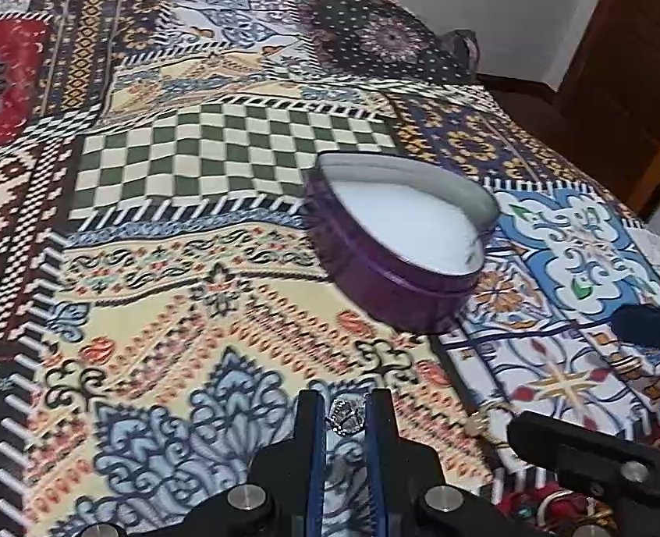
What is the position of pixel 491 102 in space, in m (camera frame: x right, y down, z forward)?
(0.225, -0.234, 0.618)

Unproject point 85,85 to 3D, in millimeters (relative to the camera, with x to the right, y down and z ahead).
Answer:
(-272, -204, 455)

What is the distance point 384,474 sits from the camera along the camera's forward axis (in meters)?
0.09

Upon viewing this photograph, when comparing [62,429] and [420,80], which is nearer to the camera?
[62,429]

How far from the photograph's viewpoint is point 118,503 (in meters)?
0.13

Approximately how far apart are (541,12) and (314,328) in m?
2.15

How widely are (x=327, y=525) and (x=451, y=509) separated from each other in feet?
0.26

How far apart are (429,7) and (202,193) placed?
1.71 meters

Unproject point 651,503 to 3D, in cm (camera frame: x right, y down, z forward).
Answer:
(7.8, 5.7, 8.8)

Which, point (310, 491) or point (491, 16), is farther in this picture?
point (491, 16)

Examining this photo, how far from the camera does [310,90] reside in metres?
0.35

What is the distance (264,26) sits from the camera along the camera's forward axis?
601 millimetres

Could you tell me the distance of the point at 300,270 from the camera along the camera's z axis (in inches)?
8.53

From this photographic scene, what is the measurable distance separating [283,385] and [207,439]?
3.4 centimetres

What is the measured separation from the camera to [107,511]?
128 millimetres

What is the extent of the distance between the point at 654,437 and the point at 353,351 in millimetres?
138

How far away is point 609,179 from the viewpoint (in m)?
1.75

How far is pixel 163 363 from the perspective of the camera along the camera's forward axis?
0.17 m

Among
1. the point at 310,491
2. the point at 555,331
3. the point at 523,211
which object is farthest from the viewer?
the point at 523,211

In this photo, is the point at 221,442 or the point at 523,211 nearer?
the point at 221,442

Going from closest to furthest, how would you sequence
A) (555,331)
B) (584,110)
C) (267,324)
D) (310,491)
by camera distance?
(310,491) < (267,324) < (555,331) < (584,110)

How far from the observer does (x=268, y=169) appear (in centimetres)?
27.3

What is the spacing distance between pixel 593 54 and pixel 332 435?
222.9 centimetres
